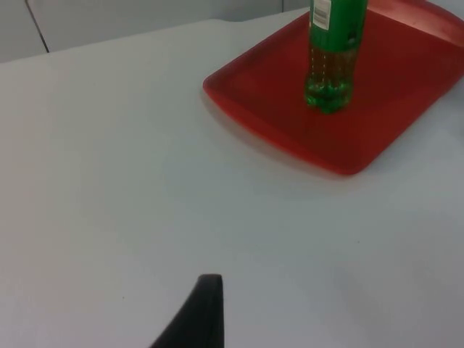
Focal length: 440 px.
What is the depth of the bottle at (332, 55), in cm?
51.7
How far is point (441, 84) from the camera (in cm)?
60.2
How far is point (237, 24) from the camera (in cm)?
73.9
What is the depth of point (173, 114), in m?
0.600
